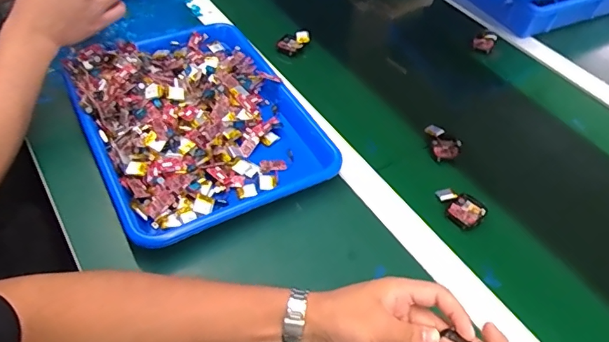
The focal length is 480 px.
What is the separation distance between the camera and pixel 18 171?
670mm

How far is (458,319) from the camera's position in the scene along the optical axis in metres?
0.383

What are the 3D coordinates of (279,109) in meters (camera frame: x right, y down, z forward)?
(-0.033, -0.080, 0.628)

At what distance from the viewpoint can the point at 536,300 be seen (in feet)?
1.633

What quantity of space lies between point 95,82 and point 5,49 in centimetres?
10.0

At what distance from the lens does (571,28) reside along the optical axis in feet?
2.846

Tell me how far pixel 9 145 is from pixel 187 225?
22.3 centimetres

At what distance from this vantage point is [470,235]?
21.00 inches

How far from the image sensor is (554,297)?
19.58 inches

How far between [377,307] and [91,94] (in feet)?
1.351

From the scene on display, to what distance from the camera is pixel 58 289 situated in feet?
1.241

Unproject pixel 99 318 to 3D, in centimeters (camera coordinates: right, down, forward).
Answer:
(-15.8, 11.3, 37.0)

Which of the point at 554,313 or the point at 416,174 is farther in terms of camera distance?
the point at 416,174

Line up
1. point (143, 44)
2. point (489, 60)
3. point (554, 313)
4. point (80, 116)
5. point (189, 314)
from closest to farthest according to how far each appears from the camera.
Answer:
point (189, 314)
point (554, 313)
point (80, 116)
point (143, 44)
point (489, 60)

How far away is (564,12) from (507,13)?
0.321ft

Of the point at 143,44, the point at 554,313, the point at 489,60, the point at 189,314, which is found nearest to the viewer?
the point at 189,314

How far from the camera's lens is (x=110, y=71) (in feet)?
1.982

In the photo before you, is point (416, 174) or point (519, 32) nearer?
point (416, 174)

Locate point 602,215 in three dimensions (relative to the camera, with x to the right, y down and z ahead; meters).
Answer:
(0.616, 0.091, 0.991)

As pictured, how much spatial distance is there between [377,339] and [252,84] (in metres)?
0.368

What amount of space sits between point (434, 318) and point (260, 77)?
1.217 feet

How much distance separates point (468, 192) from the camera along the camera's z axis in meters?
0.568
